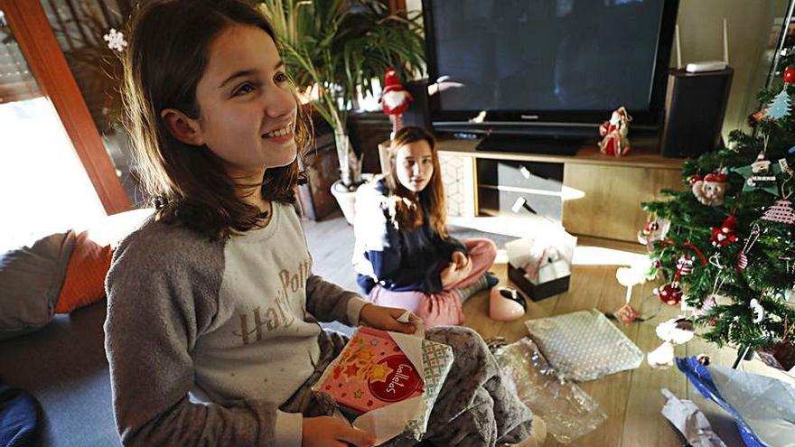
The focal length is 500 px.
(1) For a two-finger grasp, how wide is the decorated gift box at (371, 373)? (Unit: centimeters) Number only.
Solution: 20
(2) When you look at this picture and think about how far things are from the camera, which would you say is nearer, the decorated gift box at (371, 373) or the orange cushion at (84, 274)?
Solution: decorated gift box
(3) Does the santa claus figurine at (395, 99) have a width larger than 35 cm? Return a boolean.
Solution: False
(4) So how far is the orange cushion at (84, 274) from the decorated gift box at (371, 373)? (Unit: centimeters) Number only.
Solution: 111
